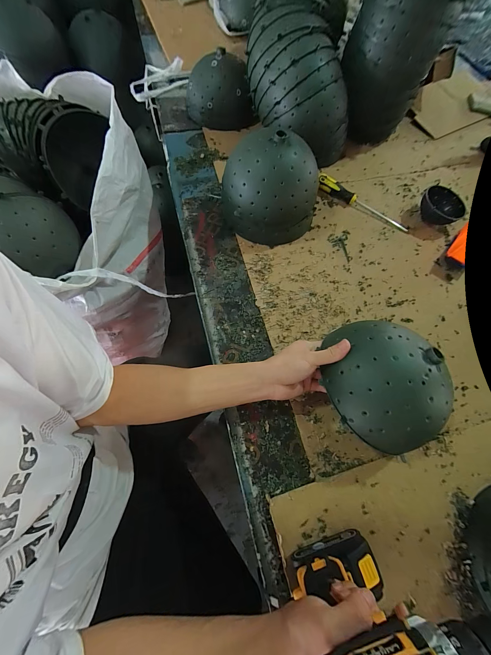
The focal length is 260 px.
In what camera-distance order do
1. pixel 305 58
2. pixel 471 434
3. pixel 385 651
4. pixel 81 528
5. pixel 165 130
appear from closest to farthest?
pixel 385 651, pixel 81 528, pixel 471 434, pixel 305 58, pixel 165 130

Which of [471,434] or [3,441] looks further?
[471,434]

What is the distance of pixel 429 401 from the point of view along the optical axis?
1.050 ft

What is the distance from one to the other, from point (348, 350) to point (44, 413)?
368 millimetres

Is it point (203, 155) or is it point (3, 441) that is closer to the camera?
point (3, 441)

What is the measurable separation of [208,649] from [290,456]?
8.90 inches

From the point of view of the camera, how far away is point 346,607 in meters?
0.25

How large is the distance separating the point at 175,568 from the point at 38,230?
74.1cm

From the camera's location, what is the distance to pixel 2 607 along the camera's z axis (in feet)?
0.78

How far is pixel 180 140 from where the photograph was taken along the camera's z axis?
2.428ft

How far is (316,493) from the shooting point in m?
0.40

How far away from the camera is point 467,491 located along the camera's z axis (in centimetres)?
41.6

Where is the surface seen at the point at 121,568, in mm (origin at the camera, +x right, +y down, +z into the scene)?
(-269, 519, 552)

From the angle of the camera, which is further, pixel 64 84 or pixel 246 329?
pixel 64 84

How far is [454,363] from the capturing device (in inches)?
19.72

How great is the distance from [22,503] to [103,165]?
0.58 m

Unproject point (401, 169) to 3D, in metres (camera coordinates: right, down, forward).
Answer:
(0.438, -0.443, 0.716)

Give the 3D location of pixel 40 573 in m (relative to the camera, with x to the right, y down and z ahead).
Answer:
(-0.225, 0.270, 0.281)

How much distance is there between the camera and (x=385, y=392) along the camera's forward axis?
1.056ft

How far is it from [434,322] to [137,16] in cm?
162.2

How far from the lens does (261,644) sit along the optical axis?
0.839 feet

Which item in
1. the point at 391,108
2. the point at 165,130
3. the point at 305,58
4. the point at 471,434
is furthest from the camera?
the point at 165,130

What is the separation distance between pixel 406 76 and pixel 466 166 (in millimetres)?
333
